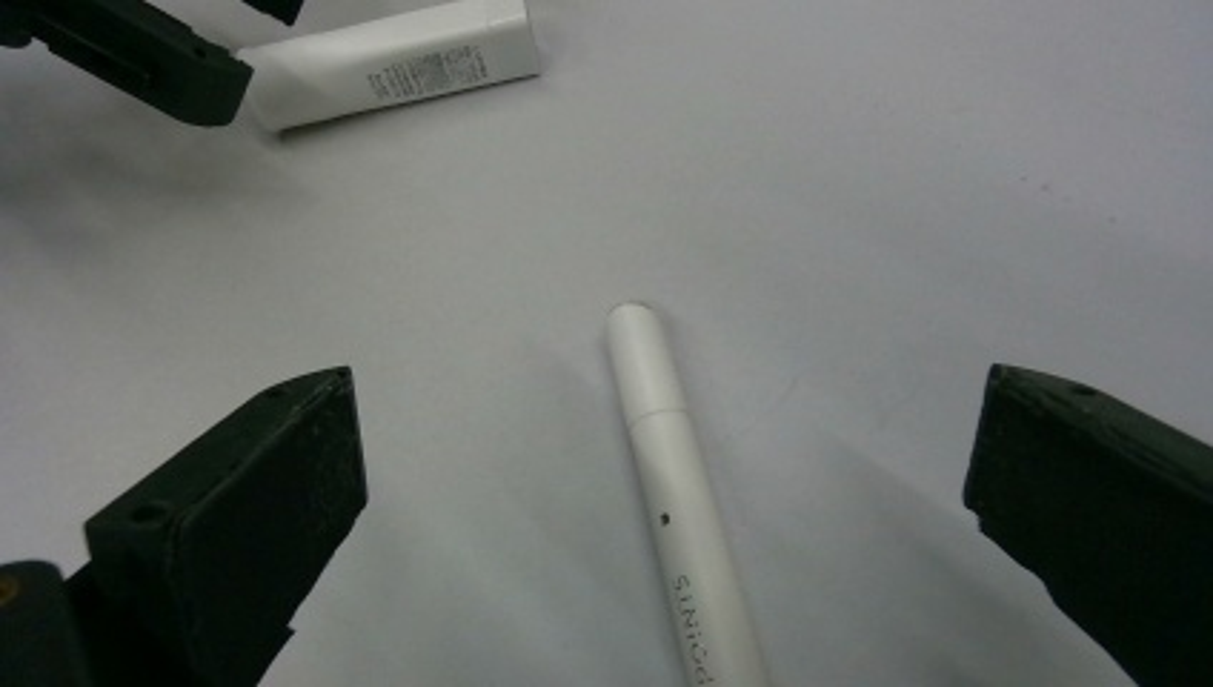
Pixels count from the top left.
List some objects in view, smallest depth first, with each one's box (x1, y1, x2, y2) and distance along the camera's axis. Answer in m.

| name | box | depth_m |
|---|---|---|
| white tube | [606, 303, 770, 687] | 0.099 |
| white tube | [237, 0, 538, 132] | 0.183 |

